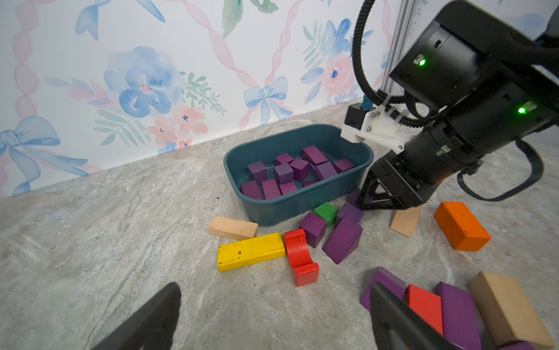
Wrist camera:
### In the camera frame (x right, y down, z forward), what are the coordinates of the yellow bar if the origin is placed at the point where the gripper's fingertips meet? Use m.
(-0.030, 0.042, 0.168)

